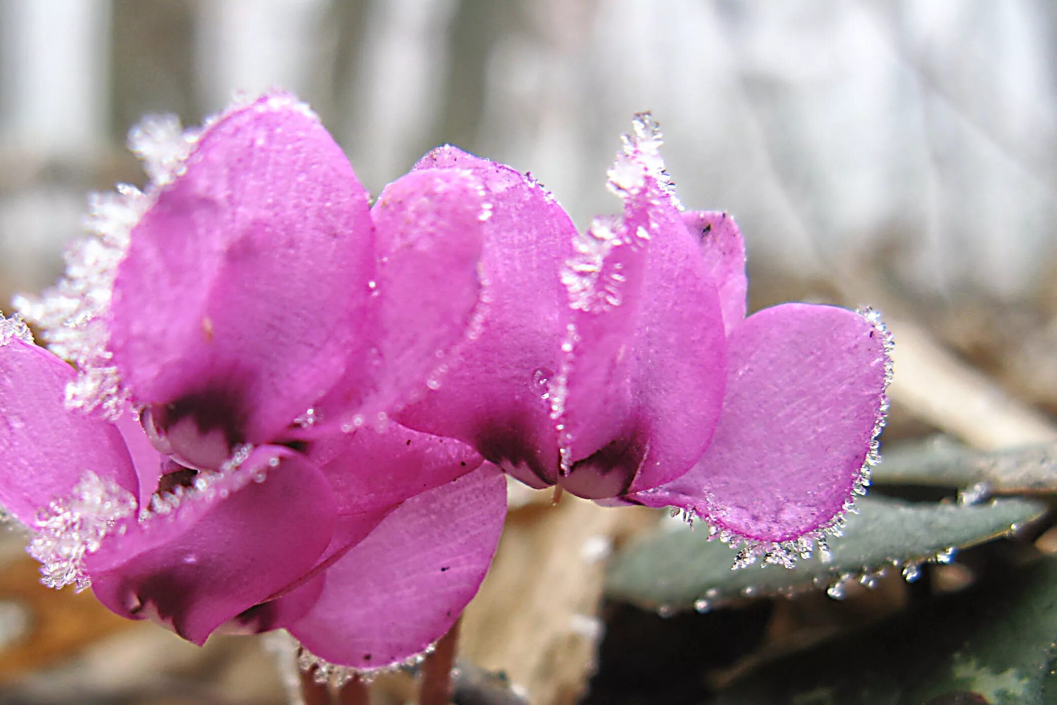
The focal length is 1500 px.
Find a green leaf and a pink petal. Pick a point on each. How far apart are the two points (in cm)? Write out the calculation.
Green leaf: at (853, 555), depth ≈ 6.1 cm
Pink petal: at (245, 283), depth ≈ 5.0 cm
Gap in the image plane ≈ 2.5 cm
Depth gap = 6.1 − 5.0 = 1.1 cm
Total distance = √(gap in the image plane² + depth gap²) = √(2.5² + 1.1²) = 2.7 cm
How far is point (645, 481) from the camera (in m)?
0.055
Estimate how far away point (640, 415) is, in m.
0.054
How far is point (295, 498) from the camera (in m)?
0.051
